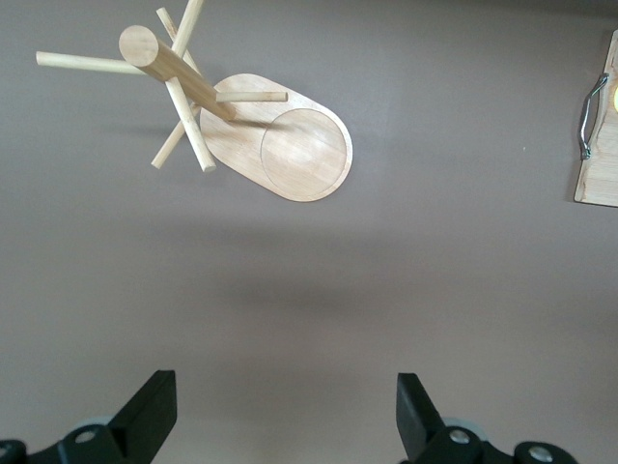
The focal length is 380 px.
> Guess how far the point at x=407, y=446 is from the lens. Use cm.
13.3
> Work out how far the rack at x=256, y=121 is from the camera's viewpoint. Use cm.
50.7
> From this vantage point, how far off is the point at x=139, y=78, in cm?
49.8
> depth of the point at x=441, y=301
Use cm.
56.8
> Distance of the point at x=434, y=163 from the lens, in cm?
52.9
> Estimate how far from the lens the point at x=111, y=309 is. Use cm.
55.7
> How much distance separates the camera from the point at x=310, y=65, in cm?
50.1
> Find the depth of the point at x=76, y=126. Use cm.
50.7
